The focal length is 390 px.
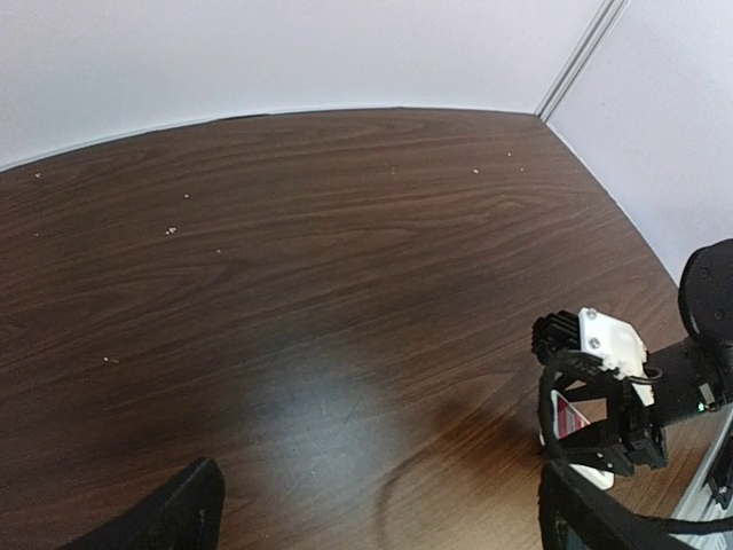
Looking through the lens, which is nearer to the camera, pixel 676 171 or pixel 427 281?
pixel 427 281

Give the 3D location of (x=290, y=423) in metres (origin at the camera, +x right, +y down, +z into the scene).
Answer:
(-0.067, 0.106, 0.281)

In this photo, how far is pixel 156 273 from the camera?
31.4cm

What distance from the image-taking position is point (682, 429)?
38.9cm

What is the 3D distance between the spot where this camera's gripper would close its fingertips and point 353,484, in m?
0.201

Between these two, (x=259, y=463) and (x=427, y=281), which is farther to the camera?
(x=427, y=281)

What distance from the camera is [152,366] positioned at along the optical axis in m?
0.270

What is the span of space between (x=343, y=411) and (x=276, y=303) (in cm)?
11.2

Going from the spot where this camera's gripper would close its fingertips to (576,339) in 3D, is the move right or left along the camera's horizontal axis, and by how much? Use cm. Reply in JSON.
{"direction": "right", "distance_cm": 12.3}

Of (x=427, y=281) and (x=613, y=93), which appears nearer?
(x=427, y=281)

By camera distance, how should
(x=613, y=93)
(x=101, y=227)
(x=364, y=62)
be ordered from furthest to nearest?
(x=613, y=93), (x=364, y=62), (x=101, y=227)

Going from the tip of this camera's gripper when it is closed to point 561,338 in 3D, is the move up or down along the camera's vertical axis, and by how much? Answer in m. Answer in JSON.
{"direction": "up", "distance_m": 0.021}

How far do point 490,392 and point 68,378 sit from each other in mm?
375

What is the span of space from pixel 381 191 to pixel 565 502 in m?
0.411

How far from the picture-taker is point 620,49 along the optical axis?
0.580 metres

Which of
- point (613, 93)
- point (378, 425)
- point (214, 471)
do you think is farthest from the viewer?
point (613, 93)

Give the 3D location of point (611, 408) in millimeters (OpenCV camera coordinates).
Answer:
(160, 83, 221)

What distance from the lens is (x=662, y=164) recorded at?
585 mm

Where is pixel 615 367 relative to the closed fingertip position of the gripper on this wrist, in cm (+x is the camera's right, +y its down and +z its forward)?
(14.9, -0.2, 11.3)

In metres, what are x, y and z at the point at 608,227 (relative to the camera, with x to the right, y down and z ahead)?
(0.403, -0.103, 0.581)

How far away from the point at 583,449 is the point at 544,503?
0.187 m

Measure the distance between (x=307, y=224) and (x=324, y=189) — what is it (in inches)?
2.29

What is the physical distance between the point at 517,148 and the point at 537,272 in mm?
286

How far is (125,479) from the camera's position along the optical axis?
21.7 centimetres

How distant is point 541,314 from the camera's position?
0.417m

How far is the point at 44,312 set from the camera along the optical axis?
257 millimetres

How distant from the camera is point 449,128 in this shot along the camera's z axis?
1.923ft
